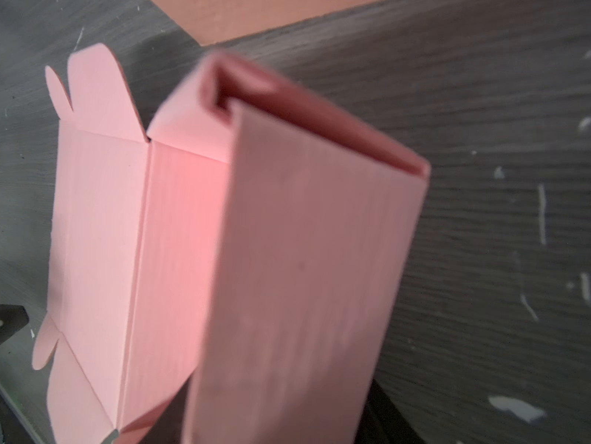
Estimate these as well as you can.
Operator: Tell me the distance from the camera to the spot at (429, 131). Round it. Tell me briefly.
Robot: About 9 centimeters from the camera.
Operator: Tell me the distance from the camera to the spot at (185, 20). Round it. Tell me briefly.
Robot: About 11 centimeters from the camera.
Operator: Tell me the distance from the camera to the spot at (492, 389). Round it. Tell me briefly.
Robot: About 8 centimeters from the camera.
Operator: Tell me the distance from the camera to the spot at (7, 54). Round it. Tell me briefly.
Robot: About 27 centimeters from the camera.
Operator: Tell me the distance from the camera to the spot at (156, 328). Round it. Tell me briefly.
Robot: About 12 centimeters from the camera.
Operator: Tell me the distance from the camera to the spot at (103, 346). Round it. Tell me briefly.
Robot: About 13 centimeters from the camera.
